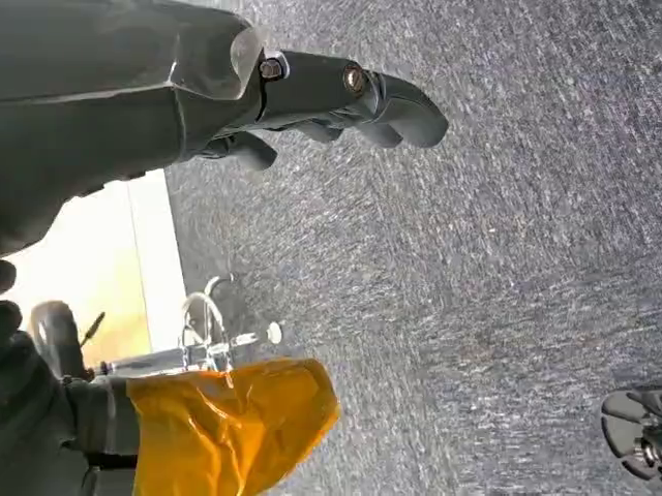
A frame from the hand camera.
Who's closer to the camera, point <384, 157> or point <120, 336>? point <384, 157>
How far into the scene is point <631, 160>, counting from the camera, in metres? about 0.511m
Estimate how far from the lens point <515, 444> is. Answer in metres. about 0.634m
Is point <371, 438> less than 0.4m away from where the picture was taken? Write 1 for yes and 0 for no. 0
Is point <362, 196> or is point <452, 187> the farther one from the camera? point <362, 196>
